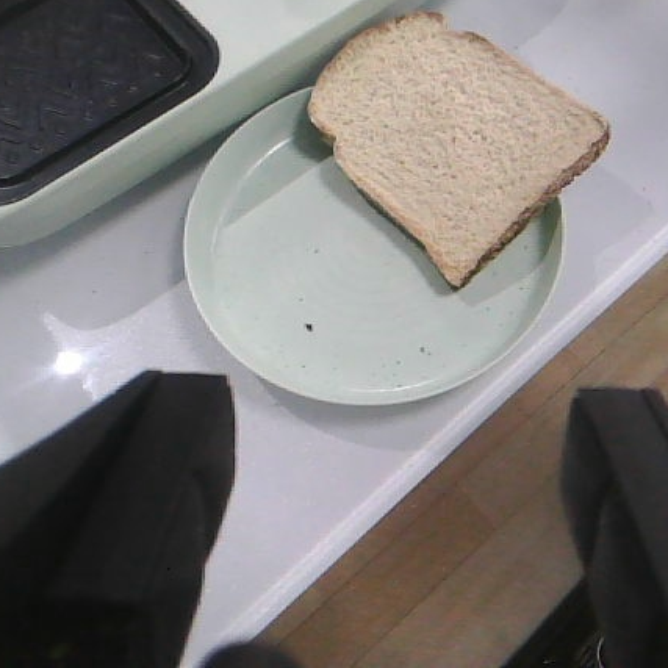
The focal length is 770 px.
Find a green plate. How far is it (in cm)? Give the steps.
Pixel: (308, 285)
Opposite edges: (194, 193), (518, 338)
Size in the image = sqrt((518 - 194)**2 + (338 - 193)**2) = 355 px
Actual size ~ 17.5 cm
Distance from the camera = focal length * actual size / size in the image = 770 * 17.5 / 355 = 38.0 cm
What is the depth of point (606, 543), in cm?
9.3
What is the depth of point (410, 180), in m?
0.385
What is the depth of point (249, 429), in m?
0.351
